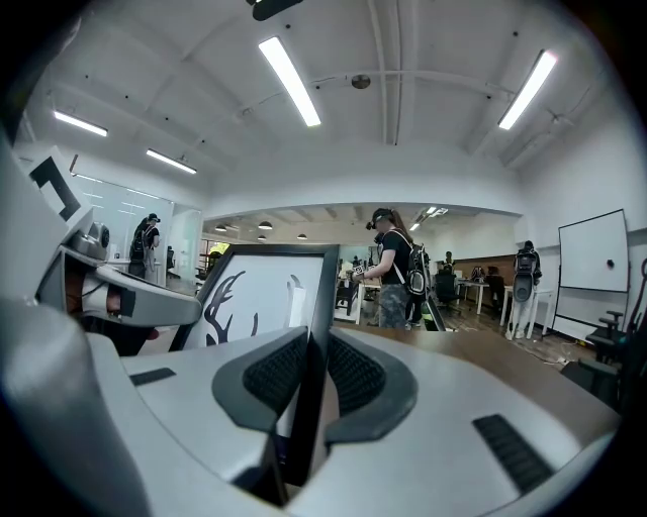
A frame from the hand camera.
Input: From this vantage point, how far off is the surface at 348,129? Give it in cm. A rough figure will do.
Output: Along the camera's viewing axis, the surface at 348,129 is 243 cm out.
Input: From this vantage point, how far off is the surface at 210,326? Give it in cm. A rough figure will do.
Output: Along the camera's viewing axis, the surface at 210,326 is 13 cm out.
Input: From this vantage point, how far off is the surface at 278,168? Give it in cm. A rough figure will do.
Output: Along the camera's viewing axis, the surface at 278,168 is 313 cm out.
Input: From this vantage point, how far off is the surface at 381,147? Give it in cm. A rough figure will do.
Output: Along the camera's viewing axis, the surface at 381,147 is 245 cm out.
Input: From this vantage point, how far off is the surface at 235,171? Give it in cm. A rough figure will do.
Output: Along the camera's viewing axis, the surface at 235,171 is 359 cm out.
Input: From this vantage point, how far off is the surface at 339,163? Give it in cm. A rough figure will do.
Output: Along the camera's viewing axis, the surface at 339,163 is 270 cm out.
